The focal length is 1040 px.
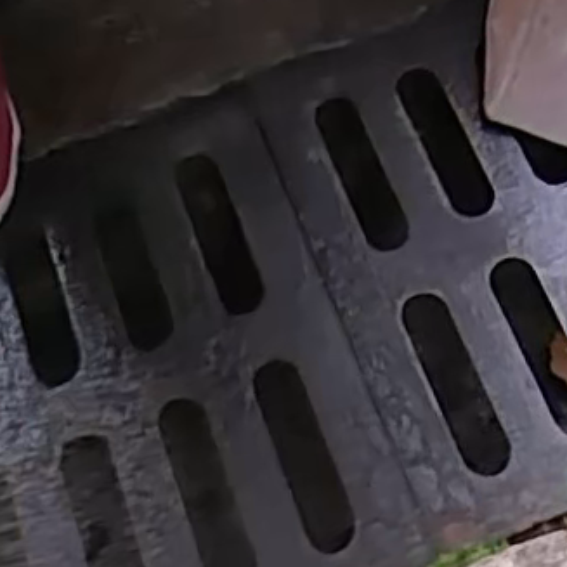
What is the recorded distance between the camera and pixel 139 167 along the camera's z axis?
602mm

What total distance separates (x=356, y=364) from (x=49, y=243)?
7.30 inches

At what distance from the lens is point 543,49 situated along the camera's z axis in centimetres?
58.9

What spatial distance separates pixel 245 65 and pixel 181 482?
9.60 inches

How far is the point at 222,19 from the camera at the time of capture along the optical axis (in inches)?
24.70

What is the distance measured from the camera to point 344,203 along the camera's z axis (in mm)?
578

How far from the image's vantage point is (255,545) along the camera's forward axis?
52.2cm

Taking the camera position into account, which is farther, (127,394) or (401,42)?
(401,42)

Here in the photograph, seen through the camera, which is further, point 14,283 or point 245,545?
point 14,283

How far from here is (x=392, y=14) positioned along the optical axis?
616mm

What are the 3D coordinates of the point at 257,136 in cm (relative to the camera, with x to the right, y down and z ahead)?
(-1.5, -8.5, 60.0)

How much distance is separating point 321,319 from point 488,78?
0.167m

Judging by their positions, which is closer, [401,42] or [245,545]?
[245,545]

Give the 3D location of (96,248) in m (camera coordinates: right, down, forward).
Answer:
(-0.102, -0.020, 0.589)

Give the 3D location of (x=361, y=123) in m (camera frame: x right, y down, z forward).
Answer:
(0.045, -0.092, 0.596)

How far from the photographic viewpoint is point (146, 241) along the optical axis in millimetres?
585

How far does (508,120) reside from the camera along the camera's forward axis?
57.4 cm

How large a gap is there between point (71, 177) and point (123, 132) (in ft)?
0.128

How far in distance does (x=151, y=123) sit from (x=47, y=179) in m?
0.066

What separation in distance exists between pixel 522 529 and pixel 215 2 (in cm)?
35.4

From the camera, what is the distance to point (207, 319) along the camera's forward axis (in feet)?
1.847
